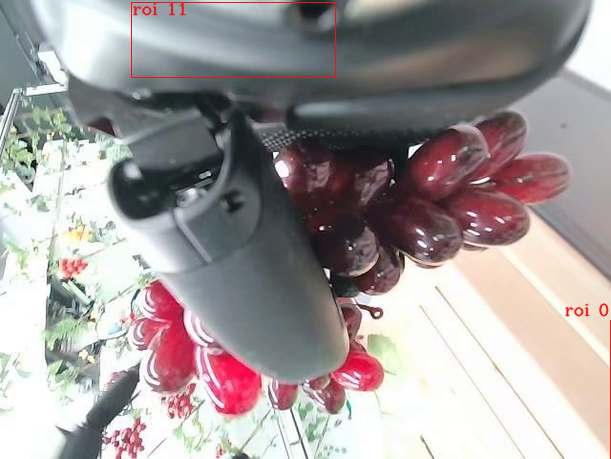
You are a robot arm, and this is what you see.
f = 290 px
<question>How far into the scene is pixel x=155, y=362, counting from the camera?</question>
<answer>10.5 cm</answer>
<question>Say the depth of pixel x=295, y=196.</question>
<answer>9.4 cm</answer>
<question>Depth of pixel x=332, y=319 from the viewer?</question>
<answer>8.8 cm</answer>
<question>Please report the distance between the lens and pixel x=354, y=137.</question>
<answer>8.6 cm</answer>
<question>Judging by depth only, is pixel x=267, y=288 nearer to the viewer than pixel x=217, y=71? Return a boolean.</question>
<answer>False</answer>
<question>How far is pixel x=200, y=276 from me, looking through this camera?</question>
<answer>6.0 cm</answer>
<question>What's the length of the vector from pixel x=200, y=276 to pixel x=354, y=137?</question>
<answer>5.9 cm</answer>
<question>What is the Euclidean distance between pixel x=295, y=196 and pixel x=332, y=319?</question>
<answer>4.1 cm</answer>
